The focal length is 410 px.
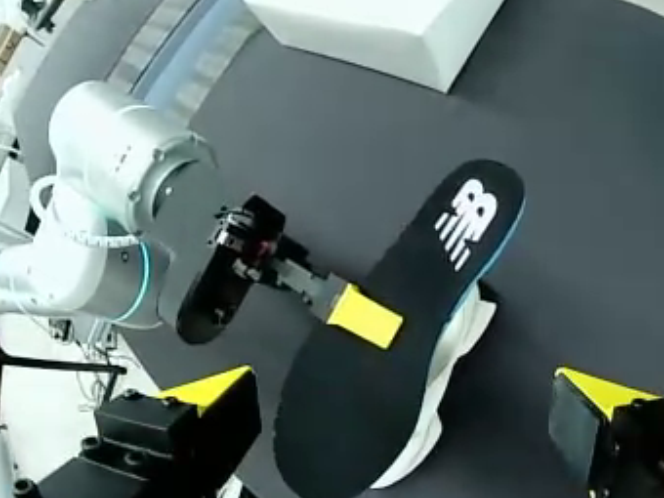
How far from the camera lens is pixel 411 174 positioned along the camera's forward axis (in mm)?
554

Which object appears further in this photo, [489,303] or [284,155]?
[284,155]

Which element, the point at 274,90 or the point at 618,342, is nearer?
the point at 618,342

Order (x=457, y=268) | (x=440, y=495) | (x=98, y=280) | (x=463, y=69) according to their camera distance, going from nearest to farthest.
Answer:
(x=457, y=268) < (x=98, y=280) < (x=440, y=495) < (x=463, y=69)

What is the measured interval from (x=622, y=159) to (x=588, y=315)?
0.21 m

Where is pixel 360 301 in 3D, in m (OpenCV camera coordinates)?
(0.016, 0.031, 0.237)

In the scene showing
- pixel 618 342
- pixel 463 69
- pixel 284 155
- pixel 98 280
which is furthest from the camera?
pixel 284 155

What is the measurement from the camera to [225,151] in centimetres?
73.4

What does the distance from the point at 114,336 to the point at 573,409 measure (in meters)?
2.26

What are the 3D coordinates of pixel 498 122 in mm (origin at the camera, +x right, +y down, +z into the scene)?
(226, -175, 511)

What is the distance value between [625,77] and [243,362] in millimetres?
715

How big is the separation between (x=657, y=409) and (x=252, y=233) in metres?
0.22

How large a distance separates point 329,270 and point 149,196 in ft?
1.09

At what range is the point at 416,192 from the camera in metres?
0.54

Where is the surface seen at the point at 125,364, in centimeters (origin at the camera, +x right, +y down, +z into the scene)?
(-108.2, 59.1, 187.6)

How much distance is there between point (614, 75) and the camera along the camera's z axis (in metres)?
0.44

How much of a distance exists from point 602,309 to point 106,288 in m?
0.51

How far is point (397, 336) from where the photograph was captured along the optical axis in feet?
0.79

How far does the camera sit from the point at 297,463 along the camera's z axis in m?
0.24

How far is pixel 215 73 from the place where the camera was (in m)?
0.81

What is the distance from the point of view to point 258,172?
68.0 cm

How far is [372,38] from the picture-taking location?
0.51m
